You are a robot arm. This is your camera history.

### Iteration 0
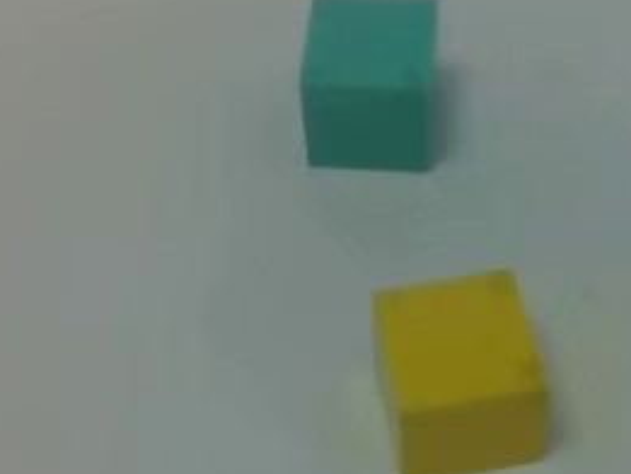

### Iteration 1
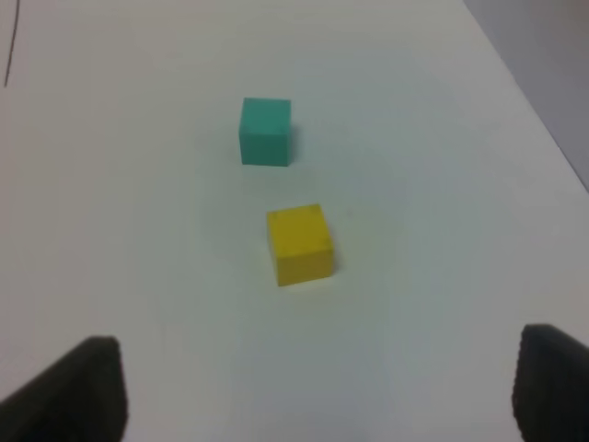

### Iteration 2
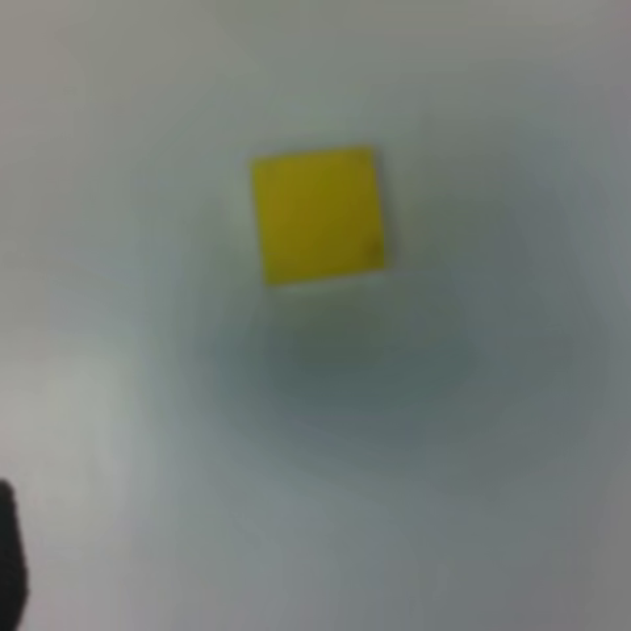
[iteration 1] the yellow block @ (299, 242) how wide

approximately 4.4 cm

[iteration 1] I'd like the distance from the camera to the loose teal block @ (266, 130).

approximately 47.1 cm

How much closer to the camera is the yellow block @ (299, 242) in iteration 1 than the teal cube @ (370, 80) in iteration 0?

7.3 cm

